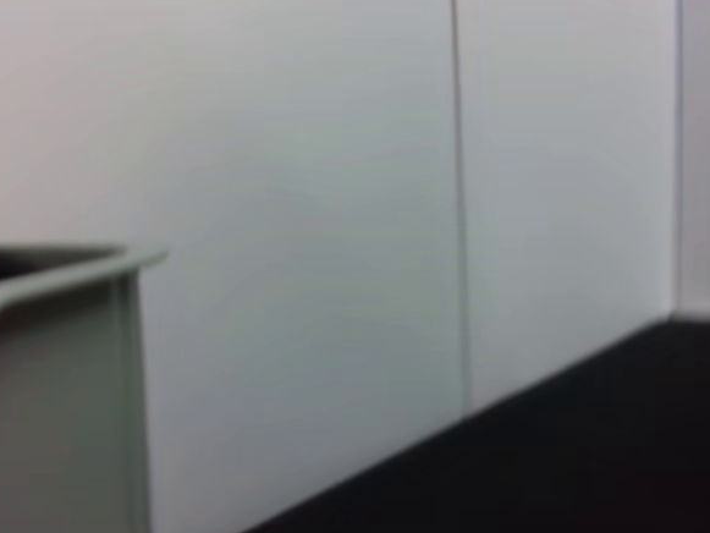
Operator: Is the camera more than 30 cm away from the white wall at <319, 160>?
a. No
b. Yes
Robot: b. Yes
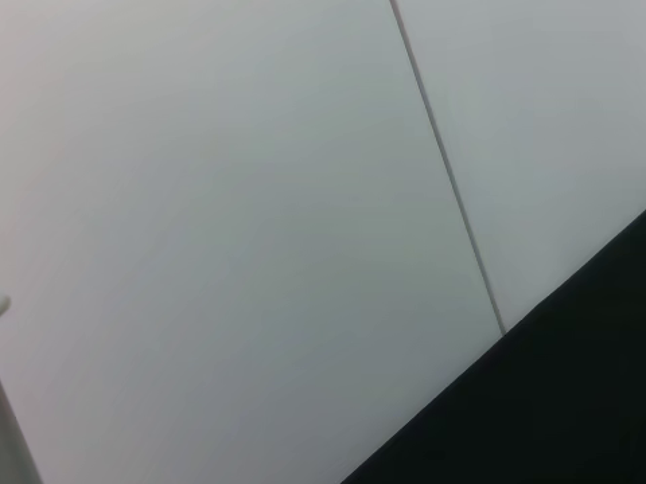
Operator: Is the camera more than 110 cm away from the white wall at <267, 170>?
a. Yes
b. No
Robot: b. No
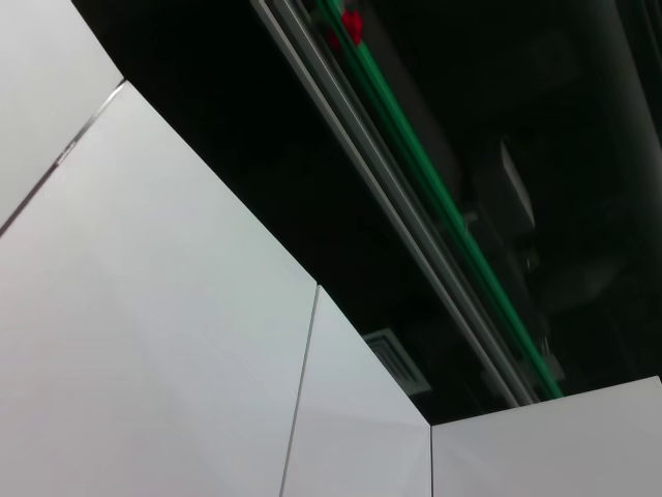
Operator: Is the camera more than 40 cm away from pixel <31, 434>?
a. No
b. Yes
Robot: b. Yes
